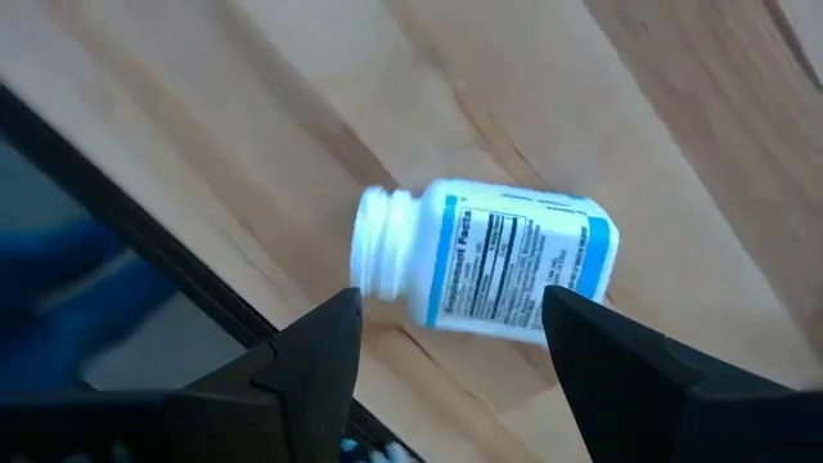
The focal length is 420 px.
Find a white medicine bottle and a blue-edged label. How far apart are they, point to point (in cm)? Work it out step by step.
White medicine bottle: pixel (464, 248), depth ≈ 13.6 cm
Blue-edged label: pixel (446, 229), depth ≈ 13.4 cm
Difference across the image ≈ 0.9 cm
Depth difference = 13.6 - 13.4 = 0.2 cm
Straight-line distance = √(difference across the image² + depth difference²) = √(0.9² + 0.2²) = 0.9 cm
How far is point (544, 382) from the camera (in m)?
0.203
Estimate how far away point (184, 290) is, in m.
0.199
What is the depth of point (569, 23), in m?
0.139
